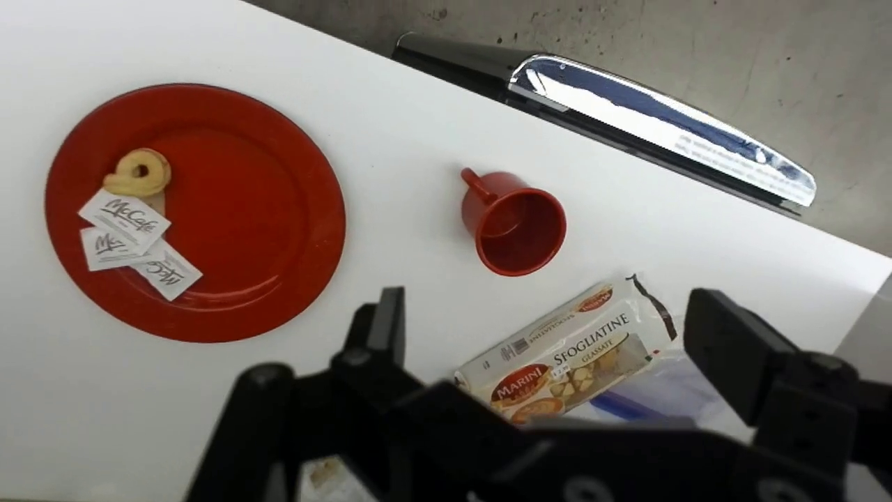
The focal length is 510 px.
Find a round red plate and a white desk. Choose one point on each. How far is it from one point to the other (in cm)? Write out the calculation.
Round red plate: at (240, 206), depth ~ 49.5 cm
White desk: at (397, 139), depth ~ 50.5 cm
Gap across the image ~ 16.5 cm
Depth gap = 50.5 - 49.5 = 1.0 cm
Straight-line distance = sqrt(gap across the image**2 + depth gap**2) = sqrt(16.5**2 + 1.0**2) = 16.5 cm
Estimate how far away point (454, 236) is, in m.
0.561
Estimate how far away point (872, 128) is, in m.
1.699
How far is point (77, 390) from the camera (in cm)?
53.8
